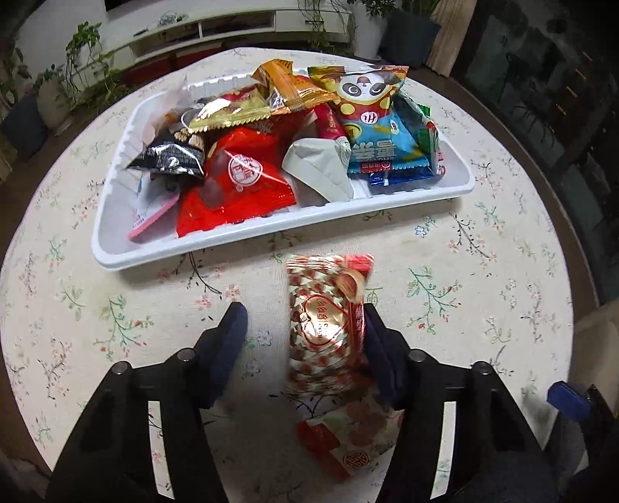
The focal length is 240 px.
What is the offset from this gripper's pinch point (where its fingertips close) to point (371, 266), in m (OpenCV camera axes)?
(0.045, -0.023, 0.021)

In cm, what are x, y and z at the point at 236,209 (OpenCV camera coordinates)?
(-3.7, -2.3, 13.1)

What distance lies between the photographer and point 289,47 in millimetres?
1358

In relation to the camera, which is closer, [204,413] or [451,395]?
[451,395]

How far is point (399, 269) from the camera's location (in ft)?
0.503

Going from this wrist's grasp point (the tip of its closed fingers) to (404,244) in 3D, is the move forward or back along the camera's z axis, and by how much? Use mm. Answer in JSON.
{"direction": "forward", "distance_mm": 31}

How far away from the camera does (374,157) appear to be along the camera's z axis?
0.158m

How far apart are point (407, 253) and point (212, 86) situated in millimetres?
253

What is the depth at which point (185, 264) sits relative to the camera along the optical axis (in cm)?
14.6

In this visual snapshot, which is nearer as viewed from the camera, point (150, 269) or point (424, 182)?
point (150, 269)

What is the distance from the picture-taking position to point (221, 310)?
136 millimetres

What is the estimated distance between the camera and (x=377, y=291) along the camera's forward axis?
0.478 feet

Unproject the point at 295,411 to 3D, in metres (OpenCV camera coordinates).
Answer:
(-0.004, 0.091, 0.112)

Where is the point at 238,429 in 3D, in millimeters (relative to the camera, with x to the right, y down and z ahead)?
(-36, 103, 104)

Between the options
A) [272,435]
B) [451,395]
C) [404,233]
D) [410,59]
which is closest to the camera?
[451,395]

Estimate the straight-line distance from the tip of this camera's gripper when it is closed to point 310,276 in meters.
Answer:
0.021

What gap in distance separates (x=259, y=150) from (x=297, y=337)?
11.0cm

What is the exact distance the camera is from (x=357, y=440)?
9.4 centimetres

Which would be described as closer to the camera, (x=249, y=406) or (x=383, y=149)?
(x=249, y=406)

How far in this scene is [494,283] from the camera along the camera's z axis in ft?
0.499

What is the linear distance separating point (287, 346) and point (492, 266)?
18.1cm

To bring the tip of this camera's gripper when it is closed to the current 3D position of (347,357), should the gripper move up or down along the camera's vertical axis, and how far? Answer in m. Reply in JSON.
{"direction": "down", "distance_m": 0.020}

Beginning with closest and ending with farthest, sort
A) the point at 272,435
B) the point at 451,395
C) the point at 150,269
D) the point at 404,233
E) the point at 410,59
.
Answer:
the point at 451,395 < the point at 272,435 < the point at 150,269 < the point at 404,233 < the point at 410,59

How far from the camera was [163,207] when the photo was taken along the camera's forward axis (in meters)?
0.138

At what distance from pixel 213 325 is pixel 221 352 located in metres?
0.053

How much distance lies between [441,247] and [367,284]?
73 mm

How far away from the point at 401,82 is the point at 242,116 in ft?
0.411
